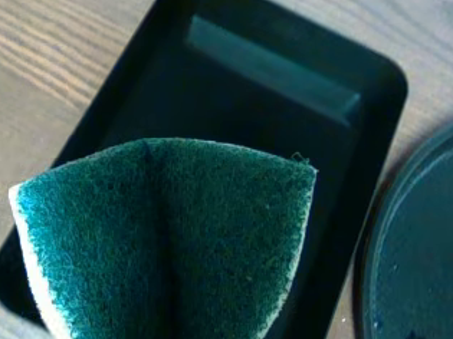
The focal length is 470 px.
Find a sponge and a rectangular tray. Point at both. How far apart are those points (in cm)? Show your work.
Sponge: pixel (161, 224), depth ≈ 9.5 cm
Rectangular tray: pixel (235, 73), depth ≈ 35.9 cm
Offset across the image ≈ 12.2 cm
Depth offset = 35.9 − 9.5 = 26.4 cm
Straight-line distance = √(offset across the image² + depth offset²) = √(12.2² + 26.4²) = 29.1 cm
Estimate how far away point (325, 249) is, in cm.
32.2
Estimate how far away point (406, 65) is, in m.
0.386
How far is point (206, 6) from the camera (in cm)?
35.5
